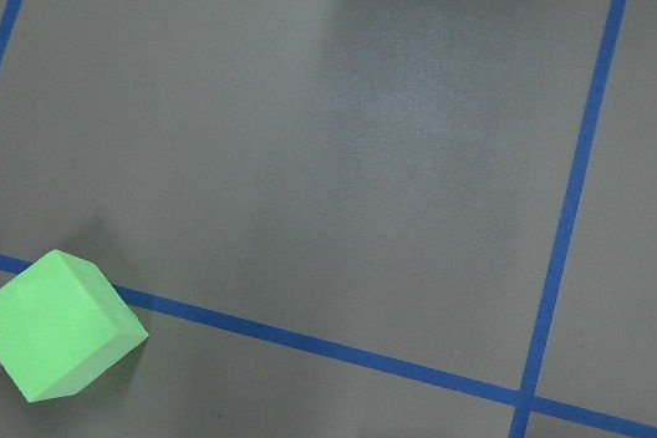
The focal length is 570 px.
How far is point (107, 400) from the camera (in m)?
0.369
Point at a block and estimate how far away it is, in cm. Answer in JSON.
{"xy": [57, 326], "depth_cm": 31.3}
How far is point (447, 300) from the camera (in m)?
0.374
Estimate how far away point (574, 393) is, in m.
0.368
